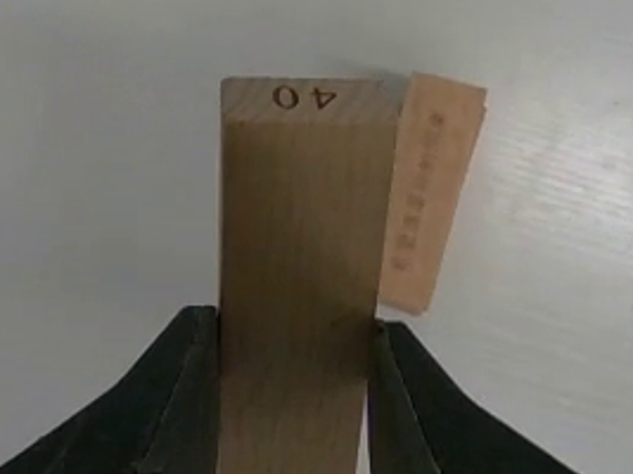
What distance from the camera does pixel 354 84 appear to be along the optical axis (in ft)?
0.435

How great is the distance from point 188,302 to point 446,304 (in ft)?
0.346

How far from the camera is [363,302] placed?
0.141 metres

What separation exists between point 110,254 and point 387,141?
0.279 metres

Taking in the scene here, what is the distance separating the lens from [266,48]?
371 millimetres

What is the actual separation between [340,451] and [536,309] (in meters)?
0.228

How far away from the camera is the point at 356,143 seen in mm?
126

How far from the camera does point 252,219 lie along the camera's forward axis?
5.15 inches

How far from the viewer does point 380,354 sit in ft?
0.400

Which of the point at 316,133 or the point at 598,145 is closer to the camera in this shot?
the point at 316,133

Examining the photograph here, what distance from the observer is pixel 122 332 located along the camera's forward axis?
1.284ft

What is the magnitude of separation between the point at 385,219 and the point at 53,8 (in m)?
0.289

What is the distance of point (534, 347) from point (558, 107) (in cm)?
9.4

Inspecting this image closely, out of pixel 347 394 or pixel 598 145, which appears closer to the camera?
pixel 347 394

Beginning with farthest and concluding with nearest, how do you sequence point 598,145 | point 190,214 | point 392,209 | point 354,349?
point 190,214, point 598,145, point 392,209, point 354,349

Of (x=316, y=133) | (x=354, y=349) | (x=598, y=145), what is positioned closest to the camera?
(x=316, y=133)

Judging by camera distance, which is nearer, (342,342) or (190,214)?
(342,342)

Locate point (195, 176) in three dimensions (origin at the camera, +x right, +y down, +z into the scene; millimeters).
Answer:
(-49, -25, 380)

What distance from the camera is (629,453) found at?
0.370 metres

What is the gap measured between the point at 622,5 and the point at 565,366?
14.1 cm

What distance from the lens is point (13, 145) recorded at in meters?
0.389

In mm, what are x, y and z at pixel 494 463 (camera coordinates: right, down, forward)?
(16, 20, 86)

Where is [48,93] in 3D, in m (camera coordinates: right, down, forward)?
(-0.111, -0.060, 0.384)
